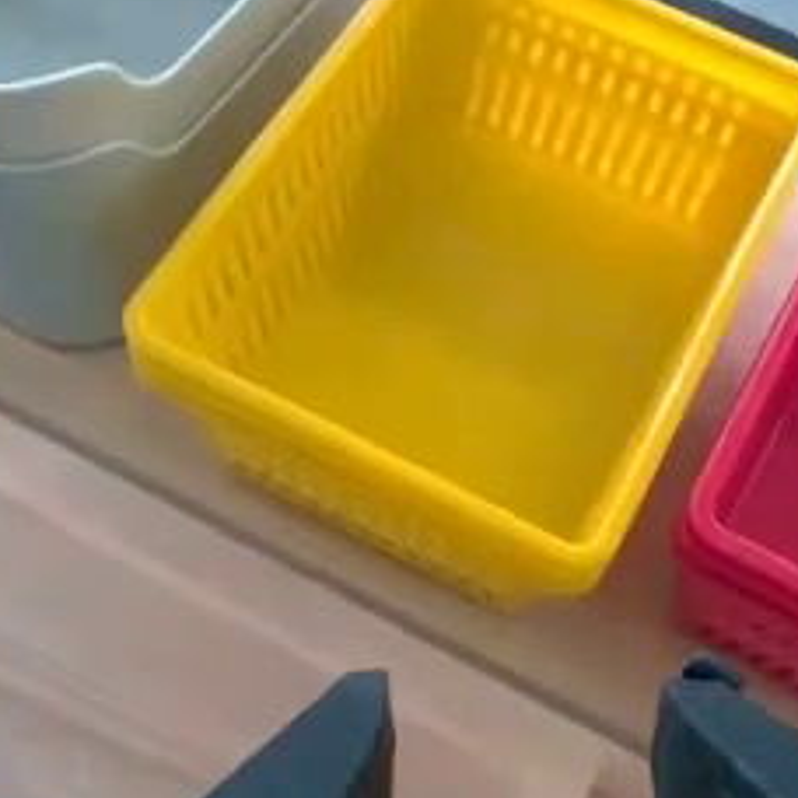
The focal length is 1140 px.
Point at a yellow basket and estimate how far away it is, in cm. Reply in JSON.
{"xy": [428, 309], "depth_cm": 32.0}
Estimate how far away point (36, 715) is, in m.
0.425
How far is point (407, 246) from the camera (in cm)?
32.9
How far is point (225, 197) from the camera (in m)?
0.257
